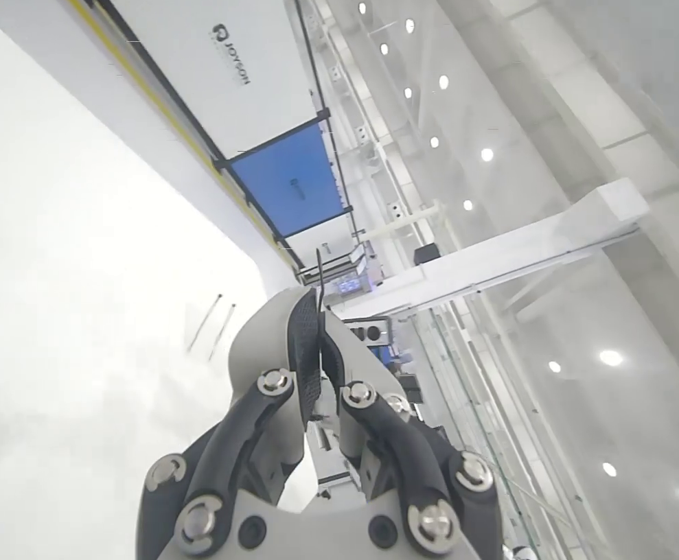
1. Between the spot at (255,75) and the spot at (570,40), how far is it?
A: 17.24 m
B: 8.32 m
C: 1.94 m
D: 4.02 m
D
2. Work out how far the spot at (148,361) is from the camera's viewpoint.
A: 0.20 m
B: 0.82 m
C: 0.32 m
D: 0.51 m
C
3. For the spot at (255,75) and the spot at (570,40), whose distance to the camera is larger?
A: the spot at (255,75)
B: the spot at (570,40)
B
